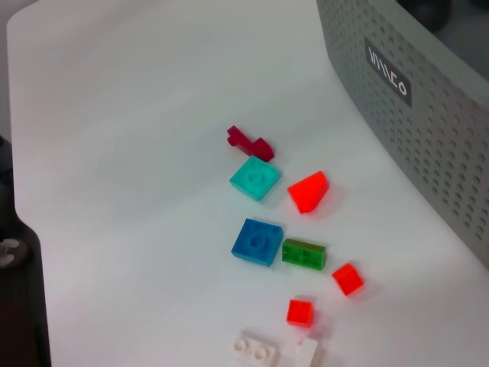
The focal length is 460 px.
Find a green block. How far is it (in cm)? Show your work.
Pixel: (298, 252)
Opposite edges: (282, 249), (325, 259)
Apparent span = sqrt((325 - 282)^2 + (259 - 249)^2) = 44 px
True span ≈ 3.3 cm
Depth = focal length * true span / apparent span = 460 * 3.3 / 44 = 34.5 cm
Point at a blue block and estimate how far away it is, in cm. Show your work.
Pixel: (258, 241)
Opposite edges: (238, 235), (277, 248)
Apparent span = sqrt((277 - 238)^2 + (248 - 235)^2) = 41 px
True span ≈ 3.3 cm
Depth = focal length * true span / apparent span = 460 * 3.3 / 41 = 37.0 cm
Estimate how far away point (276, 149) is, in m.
0.418
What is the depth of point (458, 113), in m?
0.236
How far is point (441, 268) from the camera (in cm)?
32.0
